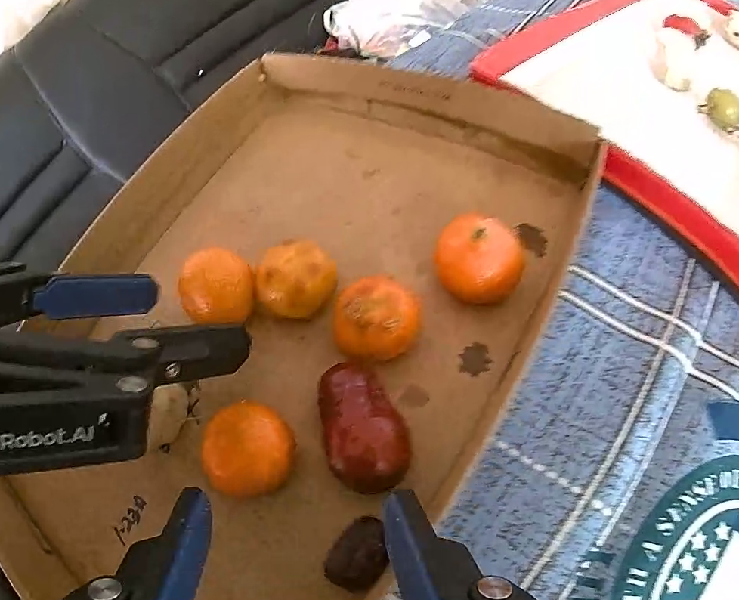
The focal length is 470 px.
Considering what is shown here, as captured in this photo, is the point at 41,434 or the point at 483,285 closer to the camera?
the point at 41,434

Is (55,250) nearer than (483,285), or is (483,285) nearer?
(483,285)

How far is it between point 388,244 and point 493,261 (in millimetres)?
58

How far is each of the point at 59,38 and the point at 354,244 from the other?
0.790m

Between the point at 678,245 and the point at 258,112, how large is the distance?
0.248 m

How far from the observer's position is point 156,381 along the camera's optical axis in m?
0.125

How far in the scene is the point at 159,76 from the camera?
72.1 centimetres

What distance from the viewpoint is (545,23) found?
257mm

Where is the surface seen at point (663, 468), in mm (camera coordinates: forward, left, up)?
(143, -115, -56)

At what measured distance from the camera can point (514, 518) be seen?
14.8 centimetres

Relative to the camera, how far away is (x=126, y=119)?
70.7cm

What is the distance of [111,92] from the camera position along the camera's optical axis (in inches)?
26.64

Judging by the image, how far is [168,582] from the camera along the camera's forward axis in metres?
0.067

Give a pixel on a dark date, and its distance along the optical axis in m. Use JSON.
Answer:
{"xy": [355, 563], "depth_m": 0.133}

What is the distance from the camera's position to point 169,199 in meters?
0.244

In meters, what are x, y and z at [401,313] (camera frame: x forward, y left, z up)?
(0.166, -0.011, -0.005)

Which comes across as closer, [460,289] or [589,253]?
[460,289]

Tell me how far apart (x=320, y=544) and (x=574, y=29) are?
0.356 metres
